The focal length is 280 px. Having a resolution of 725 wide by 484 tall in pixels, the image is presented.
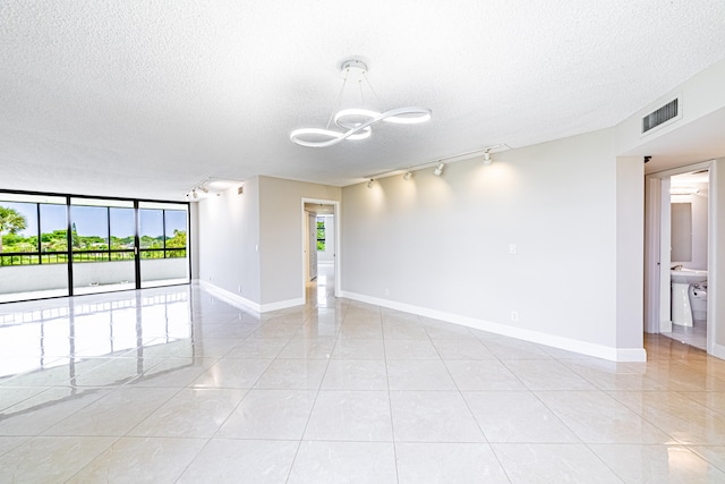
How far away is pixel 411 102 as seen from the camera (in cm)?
248

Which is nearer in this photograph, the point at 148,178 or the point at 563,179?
the point at 563,179

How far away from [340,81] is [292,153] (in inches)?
80.2

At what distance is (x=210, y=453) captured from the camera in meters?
1.80

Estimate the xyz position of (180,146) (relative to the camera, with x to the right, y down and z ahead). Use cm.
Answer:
(-236, -124, 370)

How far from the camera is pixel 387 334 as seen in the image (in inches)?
159

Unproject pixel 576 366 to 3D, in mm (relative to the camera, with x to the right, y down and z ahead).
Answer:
(2238, 1306, 2986)

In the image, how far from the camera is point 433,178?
15.7 feet

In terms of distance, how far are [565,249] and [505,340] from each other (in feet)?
4.49

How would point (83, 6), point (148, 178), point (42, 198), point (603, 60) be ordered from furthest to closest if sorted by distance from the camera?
point (42, 198) > point (148, 178) > point (603, 60) > point (83, 6)

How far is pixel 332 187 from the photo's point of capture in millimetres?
6441

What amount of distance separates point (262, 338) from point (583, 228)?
14.0 ft

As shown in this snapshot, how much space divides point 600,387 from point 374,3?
11.4 ft

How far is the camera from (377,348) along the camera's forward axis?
11.6 ft

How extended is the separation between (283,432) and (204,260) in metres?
7.53

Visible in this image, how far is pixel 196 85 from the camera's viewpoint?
7.20 ft

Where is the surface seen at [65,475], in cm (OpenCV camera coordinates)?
(-171, 134, 164)

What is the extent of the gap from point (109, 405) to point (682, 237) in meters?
8.22

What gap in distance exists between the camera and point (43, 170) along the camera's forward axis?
15.5 feet

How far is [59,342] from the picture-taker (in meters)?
3.84

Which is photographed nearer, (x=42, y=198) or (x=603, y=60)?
(x=603, y=60)

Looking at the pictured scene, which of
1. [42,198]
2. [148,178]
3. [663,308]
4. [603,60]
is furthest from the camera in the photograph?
[42,198]

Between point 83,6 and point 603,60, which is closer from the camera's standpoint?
point 83,6
